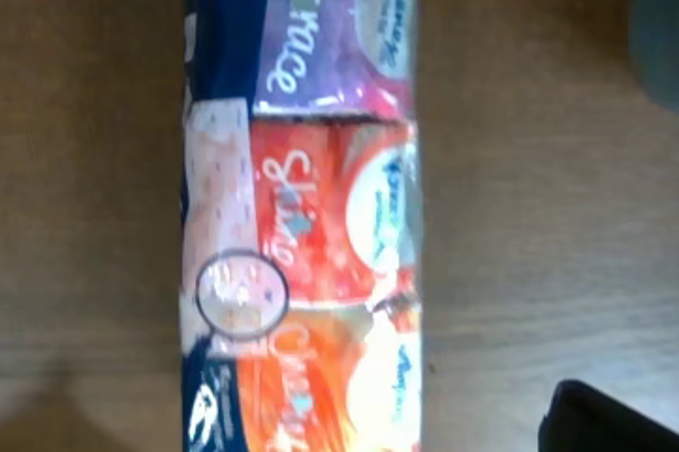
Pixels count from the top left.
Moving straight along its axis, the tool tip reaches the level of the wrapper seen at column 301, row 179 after 8.0 centimeters.
